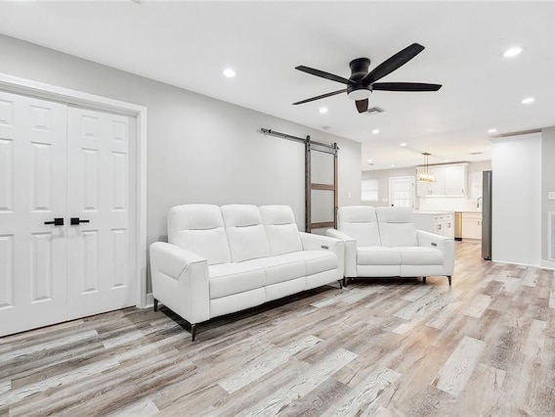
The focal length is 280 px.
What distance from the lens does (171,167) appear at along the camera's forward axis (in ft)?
10.2

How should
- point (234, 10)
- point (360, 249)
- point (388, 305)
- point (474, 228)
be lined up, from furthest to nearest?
point (474, 228) > point (360, 249) > point (388, 305) > point (234, 10)

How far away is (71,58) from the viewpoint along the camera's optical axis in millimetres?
2506

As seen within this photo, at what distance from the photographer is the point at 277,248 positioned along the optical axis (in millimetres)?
3547

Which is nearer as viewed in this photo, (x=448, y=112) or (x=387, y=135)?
(x=448, y=112)

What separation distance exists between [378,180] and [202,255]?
344 inches

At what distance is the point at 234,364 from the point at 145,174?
2.03 m

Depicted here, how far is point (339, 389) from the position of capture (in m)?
1.66

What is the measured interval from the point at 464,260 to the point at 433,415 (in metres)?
4.81

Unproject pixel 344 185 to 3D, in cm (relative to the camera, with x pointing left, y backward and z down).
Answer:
(-129, -548, -44)

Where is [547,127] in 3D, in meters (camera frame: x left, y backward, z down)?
(-4.46, -4.73, -1.33)

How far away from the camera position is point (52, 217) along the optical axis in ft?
8.07

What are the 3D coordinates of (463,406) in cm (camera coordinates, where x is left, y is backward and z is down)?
(-99, -152, 106)

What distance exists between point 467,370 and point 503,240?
4.48 m

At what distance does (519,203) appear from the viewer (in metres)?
5.04

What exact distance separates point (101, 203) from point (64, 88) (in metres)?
1.05

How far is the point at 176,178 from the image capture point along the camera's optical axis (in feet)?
10.4

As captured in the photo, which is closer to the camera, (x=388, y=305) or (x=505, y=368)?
(x=505, y=368)

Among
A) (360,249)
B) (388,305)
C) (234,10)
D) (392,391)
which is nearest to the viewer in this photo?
(392,391)

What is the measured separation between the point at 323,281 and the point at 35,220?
287 cm

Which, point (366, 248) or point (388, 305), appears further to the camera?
point (366, 248)

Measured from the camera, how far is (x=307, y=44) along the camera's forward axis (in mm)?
2354

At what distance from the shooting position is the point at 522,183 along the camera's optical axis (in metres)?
5.01
